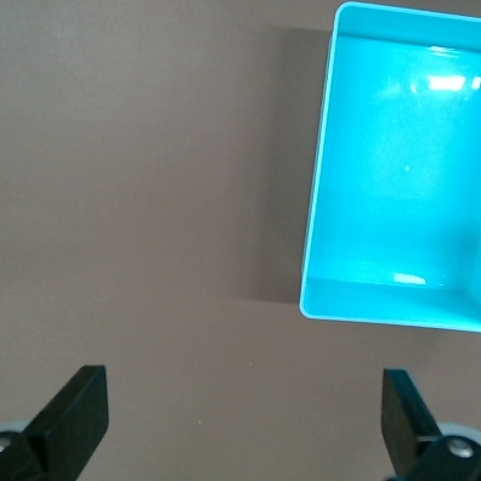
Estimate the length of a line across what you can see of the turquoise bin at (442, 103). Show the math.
Physical size ~ 31.9 cm
Edge pixels: (417, 325), (457, 16)
Apparent size = sqrt((457 - 417)**2 + (325 - 16)**2) = 312 px
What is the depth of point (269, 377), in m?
0.62
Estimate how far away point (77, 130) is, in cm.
55.7
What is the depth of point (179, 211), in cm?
57.9
